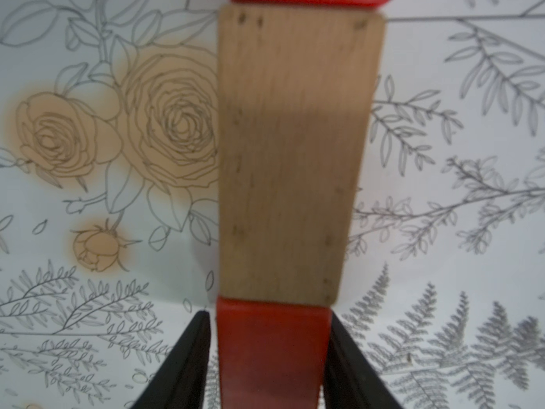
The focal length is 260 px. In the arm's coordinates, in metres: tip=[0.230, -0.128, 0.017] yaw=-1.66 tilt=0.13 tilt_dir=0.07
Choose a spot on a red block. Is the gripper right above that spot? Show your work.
Red block: pixel (273, 338)
Where the gripper would land: (260, 322)
Offset right in the picture ≈ 0.004 m
Offset up in the picture ≈ 0.019 m (as if seen from straight overhead; perspective puts the point's pixel below the landing spot)
Picture right, in the arm's axes = (cos(yaw), sin(yaw)) = (cos(-1.66), sin(-1.66)) = (-0.089, -0.996)
Picture up, in the arm's axes = (-sin(yaw), cos(yaw)) = (0.996, -0.089)
Move = offset right * picture right + offset up * picture up = 0.004 * (-0.089, -0.996) + 0.019 * (0.996, -0.089) = (0.019, -0.006) m
Goal = tip + move = (0.230, -0.128) + (0.019, -0.006) = (0.249, -0.134) m
Distance to move = sqrt(0.019^2 + (-0.006)^2) = 0.01992 m
Lined up (within 0.02 m)? 0.01992 < 0.02, so yes
